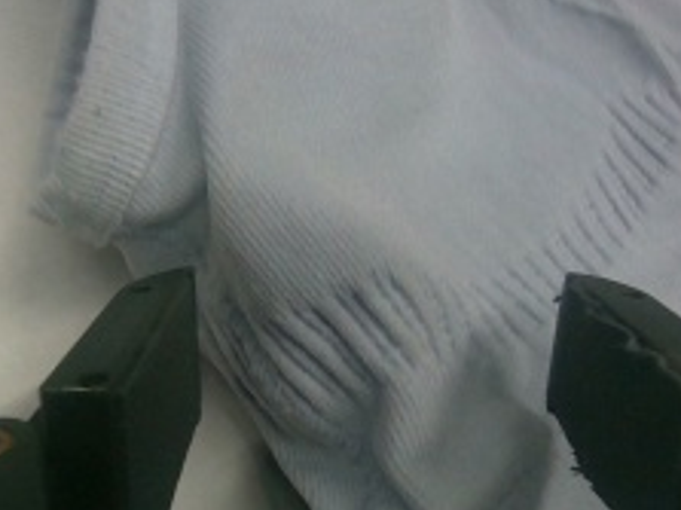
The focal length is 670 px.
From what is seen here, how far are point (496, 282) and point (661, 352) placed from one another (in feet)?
0.16

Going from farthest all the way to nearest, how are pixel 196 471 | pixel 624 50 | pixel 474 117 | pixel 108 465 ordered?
pixel 624 50 → pixel 474 117 → pixel 196 471 → pixel 108 465

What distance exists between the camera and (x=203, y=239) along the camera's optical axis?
114 mm

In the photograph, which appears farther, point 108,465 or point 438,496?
point 438,496

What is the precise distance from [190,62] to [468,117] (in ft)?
0.23

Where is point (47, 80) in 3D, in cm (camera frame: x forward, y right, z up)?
(16.7, -7.4, 4.4)

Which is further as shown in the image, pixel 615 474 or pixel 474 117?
pixel 474 117

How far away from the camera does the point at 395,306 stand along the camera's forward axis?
107 mm

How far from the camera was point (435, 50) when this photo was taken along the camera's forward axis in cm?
15.9

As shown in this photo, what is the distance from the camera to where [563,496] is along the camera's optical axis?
0.11 m

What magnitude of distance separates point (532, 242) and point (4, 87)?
0.13 metres

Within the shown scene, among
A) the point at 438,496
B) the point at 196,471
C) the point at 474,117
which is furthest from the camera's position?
the point at 474,117

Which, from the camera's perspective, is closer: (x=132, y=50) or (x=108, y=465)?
(x=108, y=465)

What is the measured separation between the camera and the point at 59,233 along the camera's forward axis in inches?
5.56

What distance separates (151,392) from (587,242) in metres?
0.12

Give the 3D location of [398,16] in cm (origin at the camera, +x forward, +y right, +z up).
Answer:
(15.5, 1.3, 5.4)

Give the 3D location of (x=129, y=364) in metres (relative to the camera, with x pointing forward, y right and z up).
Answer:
(0.073, -0.024, -0.012)

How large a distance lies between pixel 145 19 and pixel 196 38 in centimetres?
1.3

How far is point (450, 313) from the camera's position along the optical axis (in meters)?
0.11

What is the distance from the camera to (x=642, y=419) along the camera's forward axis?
0.08 meters

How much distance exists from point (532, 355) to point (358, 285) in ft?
0.12

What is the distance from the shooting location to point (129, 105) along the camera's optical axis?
9.8 centimetres

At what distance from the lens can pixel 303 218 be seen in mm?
105
